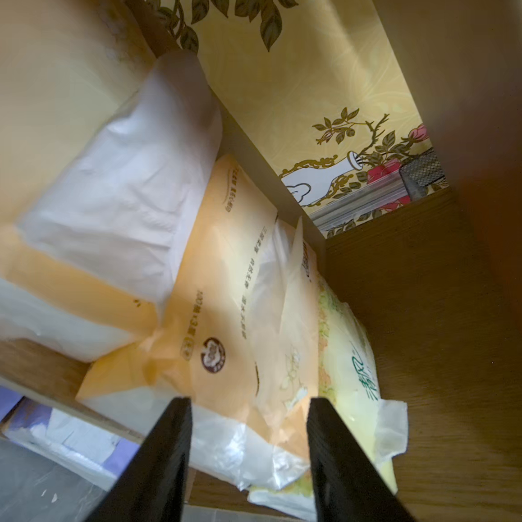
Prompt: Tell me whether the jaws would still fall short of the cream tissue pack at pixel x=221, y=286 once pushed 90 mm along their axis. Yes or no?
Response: No

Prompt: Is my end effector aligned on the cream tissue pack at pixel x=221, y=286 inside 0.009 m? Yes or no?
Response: No

